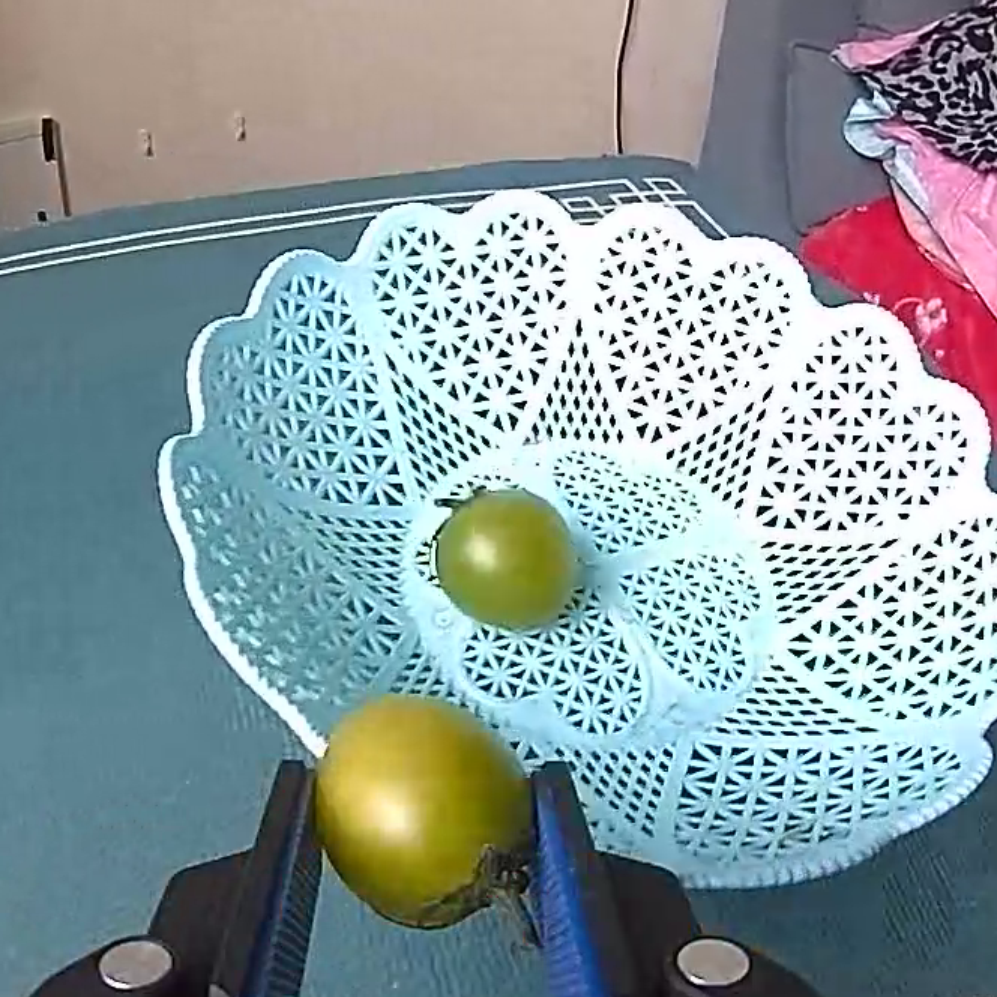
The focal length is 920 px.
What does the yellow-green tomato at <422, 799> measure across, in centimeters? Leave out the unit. 2.5
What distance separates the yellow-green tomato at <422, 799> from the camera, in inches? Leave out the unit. 4.2
